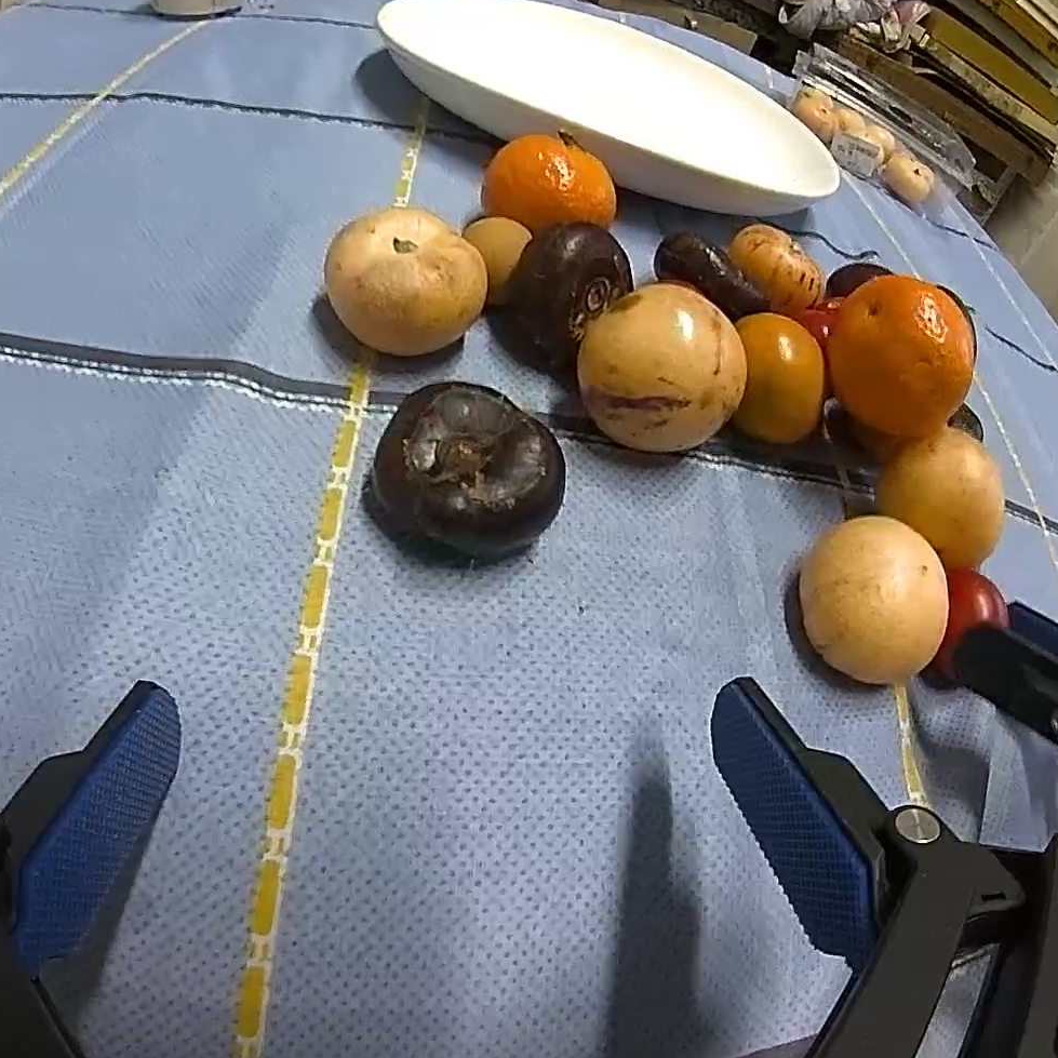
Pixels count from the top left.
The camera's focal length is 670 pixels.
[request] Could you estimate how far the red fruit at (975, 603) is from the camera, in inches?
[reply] Depth: 5.7 in.
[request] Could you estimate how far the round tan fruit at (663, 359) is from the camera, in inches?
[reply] Depth: 5.9 in.
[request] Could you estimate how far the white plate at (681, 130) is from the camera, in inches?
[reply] Depth: 12.9 in.
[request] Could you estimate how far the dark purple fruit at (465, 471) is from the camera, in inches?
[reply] Depth: 5.4 in.
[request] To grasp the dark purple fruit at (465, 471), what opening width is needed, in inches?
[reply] Something like 1.6 in.
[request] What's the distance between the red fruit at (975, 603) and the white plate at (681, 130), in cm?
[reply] Somewhere around 30.7 cm.
